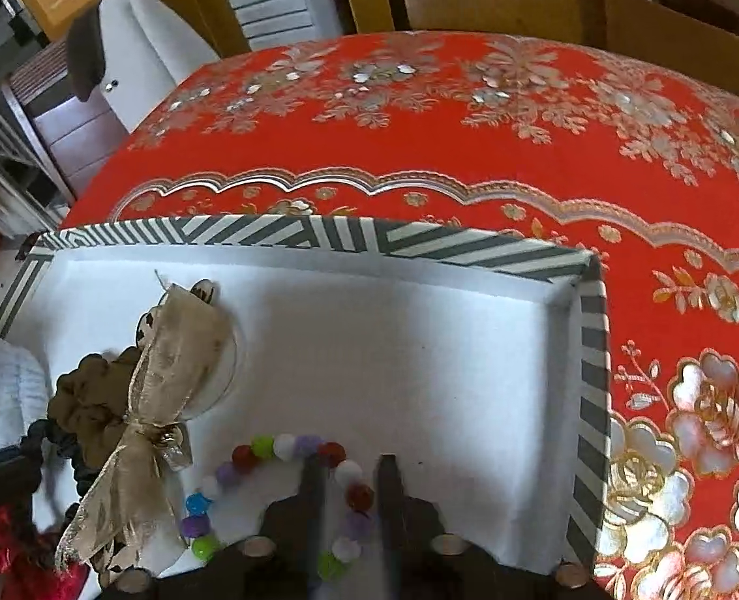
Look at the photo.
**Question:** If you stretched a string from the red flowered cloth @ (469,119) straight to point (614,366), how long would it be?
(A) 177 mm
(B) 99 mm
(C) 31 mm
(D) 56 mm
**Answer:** A

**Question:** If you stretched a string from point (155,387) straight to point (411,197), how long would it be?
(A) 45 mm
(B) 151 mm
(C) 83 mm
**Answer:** B

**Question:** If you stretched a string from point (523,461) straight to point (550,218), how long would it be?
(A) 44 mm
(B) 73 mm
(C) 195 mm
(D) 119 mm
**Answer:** D

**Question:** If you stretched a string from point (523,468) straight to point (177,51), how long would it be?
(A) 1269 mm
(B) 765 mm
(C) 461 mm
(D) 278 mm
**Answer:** B

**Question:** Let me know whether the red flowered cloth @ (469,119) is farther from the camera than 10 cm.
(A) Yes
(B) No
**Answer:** A

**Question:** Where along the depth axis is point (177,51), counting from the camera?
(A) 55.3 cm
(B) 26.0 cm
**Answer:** A

